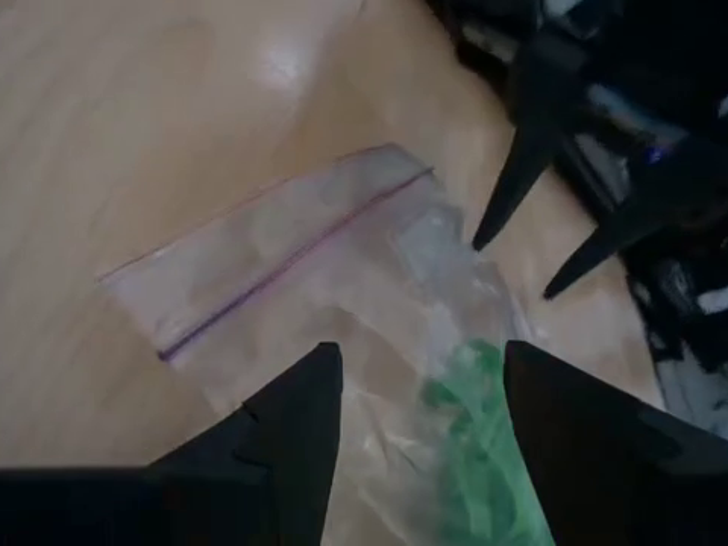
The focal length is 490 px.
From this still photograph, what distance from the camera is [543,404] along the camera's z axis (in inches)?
3.33

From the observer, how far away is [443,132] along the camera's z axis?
26.2cm

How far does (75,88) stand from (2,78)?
1.4 centimetres

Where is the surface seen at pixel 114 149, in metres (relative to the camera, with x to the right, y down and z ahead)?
(-0.057, -0.028, 0.114)

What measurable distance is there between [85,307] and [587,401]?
0.093 metres

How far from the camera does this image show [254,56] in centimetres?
16.4

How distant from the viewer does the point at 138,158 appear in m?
0.117

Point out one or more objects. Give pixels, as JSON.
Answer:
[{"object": "clear zip bag", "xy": [276, 258]}]

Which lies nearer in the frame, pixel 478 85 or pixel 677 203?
pixel 677 203

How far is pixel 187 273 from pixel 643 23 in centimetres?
18.2

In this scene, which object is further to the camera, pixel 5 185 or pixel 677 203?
pixel 677 203

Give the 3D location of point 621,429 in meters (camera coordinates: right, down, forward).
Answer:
(0.035, 0.022, 0.065)

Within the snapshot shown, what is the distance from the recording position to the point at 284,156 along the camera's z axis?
6.18 inches

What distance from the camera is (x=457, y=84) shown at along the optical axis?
307mm

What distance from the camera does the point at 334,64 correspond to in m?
0.200

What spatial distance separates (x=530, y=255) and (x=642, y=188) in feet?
0.375

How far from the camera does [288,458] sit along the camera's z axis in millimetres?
66

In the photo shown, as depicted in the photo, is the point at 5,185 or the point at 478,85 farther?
the point at 478,85
